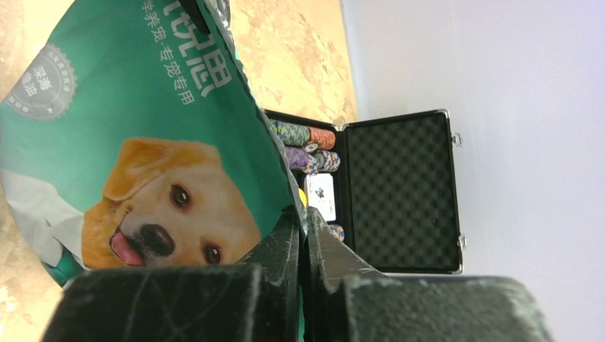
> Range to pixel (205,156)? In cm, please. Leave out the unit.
15.2
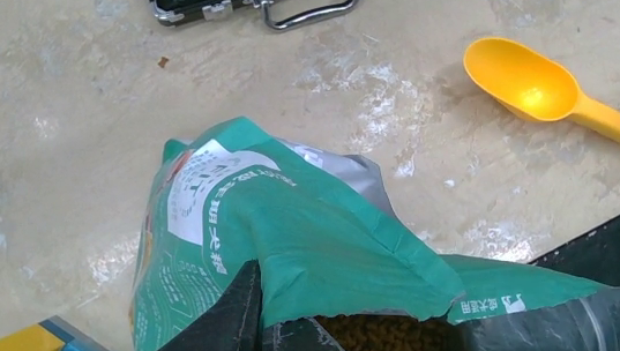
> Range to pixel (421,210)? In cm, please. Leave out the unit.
50.5
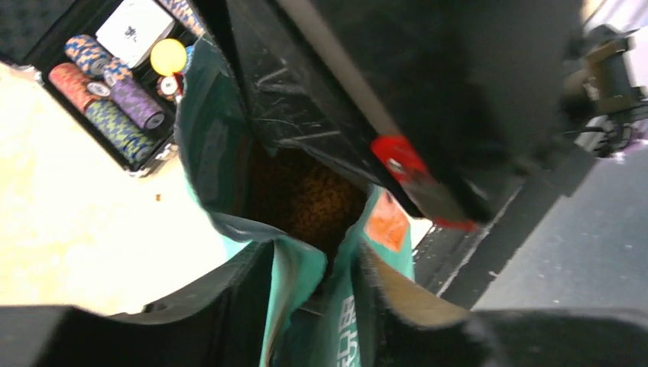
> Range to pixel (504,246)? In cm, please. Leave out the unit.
45.3
